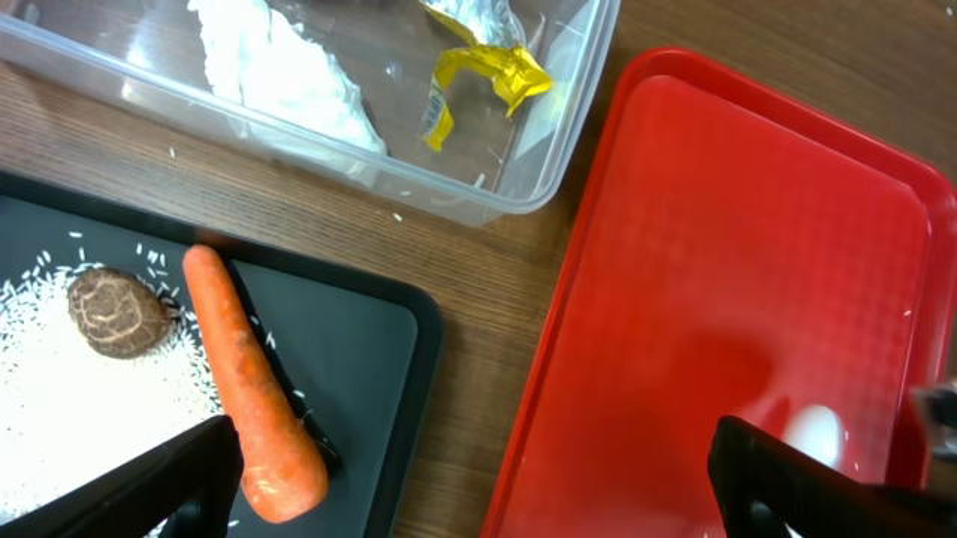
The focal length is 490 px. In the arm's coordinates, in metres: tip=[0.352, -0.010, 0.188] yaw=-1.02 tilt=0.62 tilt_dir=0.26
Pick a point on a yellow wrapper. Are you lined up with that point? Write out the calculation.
Yellow wrapper: at (510, 72)
Going straight down, the gripper lands at: (411, 370)
Gap right in the image: about 0.050 m
Gap up in the image: about 0.173 m
Image right, in the arm's axes = (cos(yaw), sin(yaw)) = (cos(-1.02), sin(-1.02)) = (0.523, -0.852)
Image up, in the arm's axes = (-sin(yaw), cos(yaw)) = (0.852, 0.523)
Move = gap right * image right + gap up * image up = 0.050 * (0.523, -0.852) + 0.173 * (0.852, 0.523) = (0.174, 0.048) m
New position = tip + move = (0.352, -0.010) + (0.174, 0.048) = (0.526, 0.038) m
Length of the move = sqrt(0.174^2 + 0.048^2) = 0.180 m
Lined up (within 0.02 m)? 0.180 >= 0.02, so no
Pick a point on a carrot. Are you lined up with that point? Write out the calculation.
Carrot: at (256, 404)
Going straight down, the gripper lands at: (411, 370)
Gap right in the image: about -0.078 m
Gap up in the image: about -0.014 m
Image right, in the arm's axes = (cos(yaw), sin(yaw)) = (cos(-1.02), sin(-1.02)) = (0.523, -0.852)
Image up, in the arm's axes = (-sin(yaw), cos(yaw)) = (0.852, 0.523)
Move = gap right * image right + gap up * image up = -0.078 * (0.523, -0.852) + (-0.014) * (0.852, 0.523) = (-0.053, 0.059) m
New position = tip + move = (0.352, -0.010) + (-0.053, 0.059) = (0.299, 0.049) m
Length of the move = sqrt((-0.053)^2 + 0.059^2) = 0.079 m
Lined up (within 0.02 m)? 0.079 >= 0.02, so no
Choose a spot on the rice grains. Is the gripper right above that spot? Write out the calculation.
Rice grains: at (60, 351)
Going straight down, the gripper lands at: (411, 370)
Gap right in the image: about -0.181 m
Gap up in the image: about 0.010 m
Image right, in the arm's axes = (cos(yaw), sin(yaw)) = (cos(-1.02), sin(-1.02)) = (0.523, -0.852)
Image up, in the arm's axes = (-sin(yaw), cos(yaw)) = (0.852, 0.523)
Move = gap right * image right + gap up * image up = -0.181 * (0.523, -0.852) + 0.010 * (0.852, 0.523) = (-0.086, 0.159) m
New position = tip + move = (0.352, -0.010) + (-0.086, 0.159) = (0.266, 0.149) m
Length of the move = sqrt((-0.086)^2 + 0.159^2) = 0.181 m
Lined up (within 0.02 m)? 0.181 >= 0.02, so no
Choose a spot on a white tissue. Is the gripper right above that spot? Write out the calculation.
White tissue: at (286, 67)
Going straight down, the gripper lands at: (411, 370)
Gap right in the image: about -0.070 m
Gap up in the image: about 0.153 m
Image right, in the arm's axes = (cos(yaw), sin(yaw)) = (cos(-1.02), sin(-1.02)) = (0.523, -0.852)
Image up, in the arm's axes = (-sin(yaw), cos(yaw)) = (0.852, 0.523)
Move = gap right * image right + gap up * image up = -0.070 * (0.523, -0.852) + 0.153 * (0.852, 0.523) = (0.094, 0.140) m
New position = tip + move = (0.352, -0.010) + (0.094, 0.140) = (0.446, 0.130) m
Length of the move = sqrt(0.094^2 + 0.140^2) = 0.169 m
Lined up (within 0.02 m)? 0.169 >= 0.02, so no
